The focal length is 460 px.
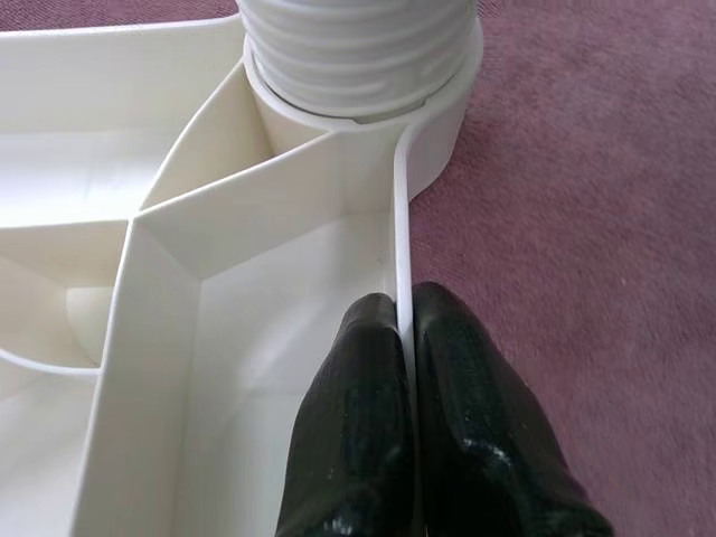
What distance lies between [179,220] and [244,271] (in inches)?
1.37

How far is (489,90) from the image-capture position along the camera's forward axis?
0.178 m

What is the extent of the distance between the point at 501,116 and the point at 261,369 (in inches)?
5.03

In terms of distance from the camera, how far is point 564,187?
15.8cm

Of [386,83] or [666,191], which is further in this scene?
[666,191]

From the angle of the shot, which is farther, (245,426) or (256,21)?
(245,426)

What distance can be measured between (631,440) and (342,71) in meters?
0.126

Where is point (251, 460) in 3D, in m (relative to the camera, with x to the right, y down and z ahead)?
(-0.032, 0.057, 0.134)

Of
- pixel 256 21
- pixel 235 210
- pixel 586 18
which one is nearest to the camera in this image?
pixel 256 21

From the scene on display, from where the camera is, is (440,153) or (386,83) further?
(440,153)

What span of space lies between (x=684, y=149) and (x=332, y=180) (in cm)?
12.5

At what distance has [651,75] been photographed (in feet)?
0.568

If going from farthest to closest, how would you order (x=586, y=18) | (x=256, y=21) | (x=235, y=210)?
(x=586, y=18)
(x=235, y=210)
(x=256, y=21)

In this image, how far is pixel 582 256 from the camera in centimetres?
14.8

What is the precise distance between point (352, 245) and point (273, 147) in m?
0.045

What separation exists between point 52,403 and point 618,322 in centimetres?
18.5

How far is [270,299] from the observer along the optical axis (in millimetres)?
156

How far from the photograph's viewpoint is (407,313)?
8.1cm

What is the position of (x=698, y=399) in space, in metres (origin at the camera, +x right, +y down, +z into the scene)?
(0.096, 0.038, 0.127)

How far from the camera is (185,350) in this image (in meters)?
0.147

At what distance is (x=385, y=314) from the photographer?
80 mm

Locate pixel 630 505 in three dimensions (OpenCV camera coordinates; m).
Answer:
(0.071, 0.063, 0.119)

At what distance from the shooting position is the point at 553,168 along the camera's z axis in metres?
0.162
